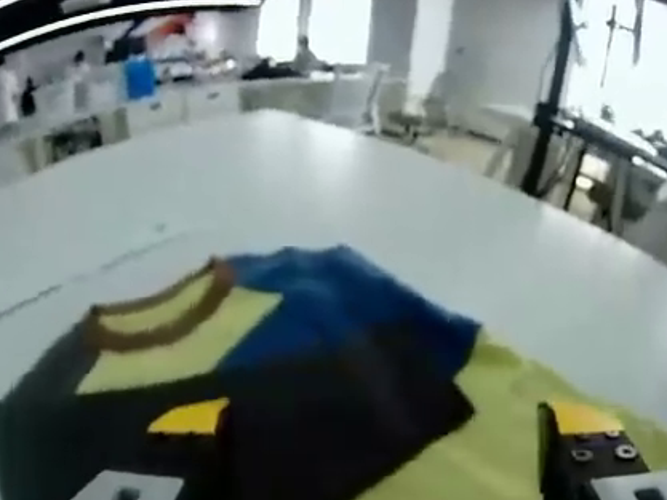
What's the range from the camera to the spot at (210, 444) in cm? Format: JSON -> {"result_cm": 8.1}
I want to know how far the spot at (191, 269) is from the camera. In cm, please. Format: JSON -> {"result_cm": 28.4}
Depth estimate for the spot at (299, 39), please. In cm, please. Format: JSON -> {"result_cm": 516.1}
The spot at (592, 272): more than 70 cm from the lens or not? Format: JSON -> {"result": false}
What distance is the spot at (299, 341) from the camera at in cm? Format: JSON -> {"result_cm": 21.3}
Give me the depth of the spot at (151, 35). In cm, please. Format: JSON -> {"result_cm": 443.6}
